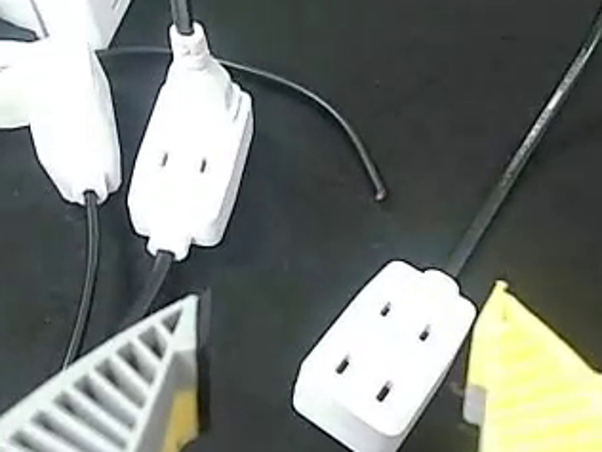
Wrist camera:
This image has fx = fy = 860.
What's the camera's distance to the free socket @ <389, 357>?
A) 4.5 inches B) 8.9 inches
Answer:
B
Can you tell me whether the spot at <73, 390> or the spot at <458, 134> is closer to the camera?
A) the spot at <458, 134> B) the spot at <73, 390>
Answer:
B
So how far away from us is the spot at <197, 248> in this picture?
A) 10.3 inches B) 21.5 inches
Answer:
A
